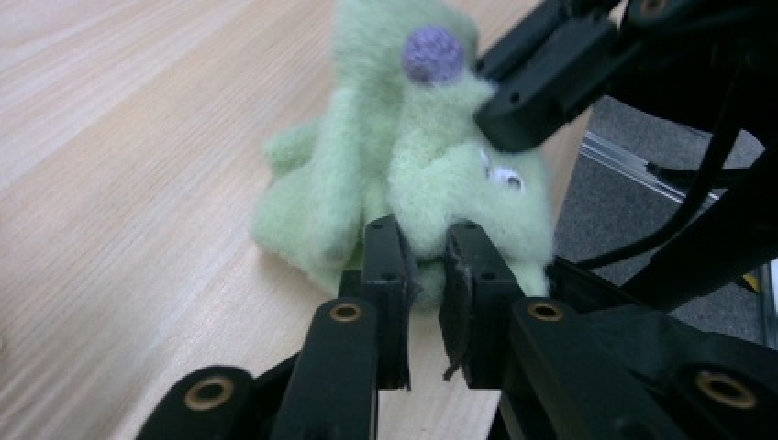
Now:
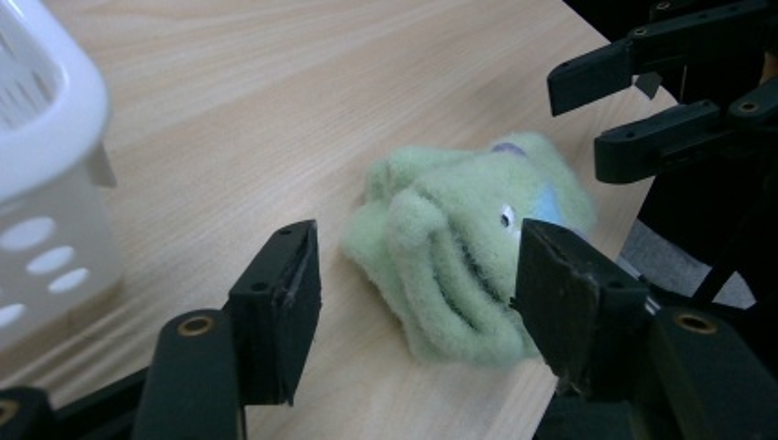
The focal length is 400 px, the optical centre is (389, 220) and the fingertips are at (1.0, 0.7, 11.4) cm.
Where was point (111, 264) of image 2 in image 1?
out of view
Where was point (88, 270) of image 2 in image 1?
out of view
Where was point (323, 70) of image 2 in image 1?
[198, 55]
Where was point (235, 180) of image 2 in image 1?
[118, 206]
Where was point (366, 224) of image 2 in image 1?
[269, 208]
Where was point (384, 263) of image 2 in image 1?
[297, 243]
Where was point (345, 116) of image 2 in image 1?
[234, 99]
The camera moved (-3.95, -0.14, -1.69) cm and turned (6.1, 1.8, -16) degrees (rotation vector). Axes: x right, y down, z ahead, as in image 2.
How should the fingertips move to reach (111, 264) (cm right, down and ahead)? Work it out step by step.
Match in image 1: out of view, so can't triangulate
Depth by eye ~ 11.5 cm
Right of the camera = (x - centre x) * depth / focal length = (111 - 389) * 11.5 / 400 = -8.0 cm
Down from the camera = (y - centre y) * depth / focal length = (264 - 220) * 11.5 / 400 = 1.3 cm
Offset = (right, down, depth) - fingertips = (-8.0, 1.3, 11.5) - (1.0, 0.7, 11.4) = (-9.0, 0.6, 0.1) cm
Would closing now pinch that exact spot? no
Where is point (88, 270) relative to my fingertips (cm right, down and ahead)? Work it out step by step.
Match in image 1: out of view, so can't triangulate
Depth by eye ~ 10.8 cm
Right of the camera = (x - centre x) * depth / focal length = (88 - 389) * 10.8 / 400 = -8.1 cm
Down from the camera = (y - centre y) * depth / focal length = (270 - 220) * 10.8 / 400 = 1.4 cm
Offset = (right, down, depth) - fingertips = (-8.1, 1.4, 10.8) - (1.0, 0.7, 11.4) = (-9.1, 0.7, -0.6) cm
Would closing now pinch that exact spot? no
